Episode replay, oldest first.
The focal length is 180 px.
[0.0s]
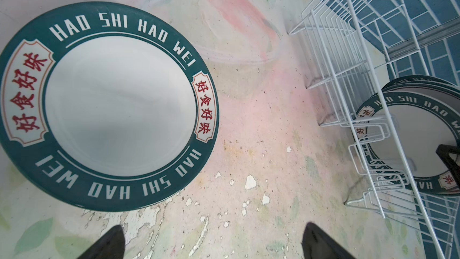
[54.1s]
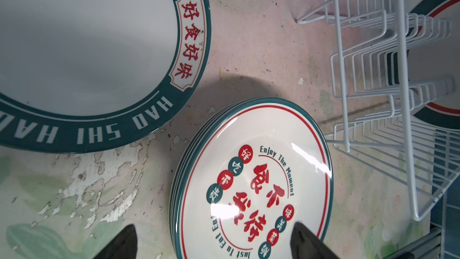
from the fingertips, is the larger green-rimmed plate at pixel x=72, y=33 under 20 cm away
Yes
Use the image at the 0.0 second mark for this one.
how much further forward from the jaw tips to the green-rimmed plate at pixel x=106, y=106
10.2 cm
